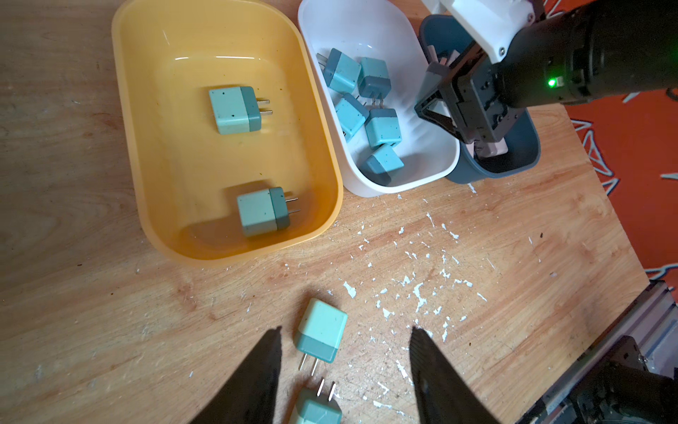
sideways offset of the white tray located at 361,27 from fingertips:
26 millimetres right
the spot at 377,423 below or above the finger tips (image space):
below
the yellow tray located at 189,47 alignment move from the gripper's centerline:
173 millimetres left, 115 millimetres up
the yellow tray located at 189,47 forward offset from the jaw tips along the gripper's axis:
251 millimetres
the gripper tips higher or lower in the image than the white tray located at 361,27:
lower
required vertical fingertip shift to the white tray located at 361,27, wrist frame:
145 millimetres up
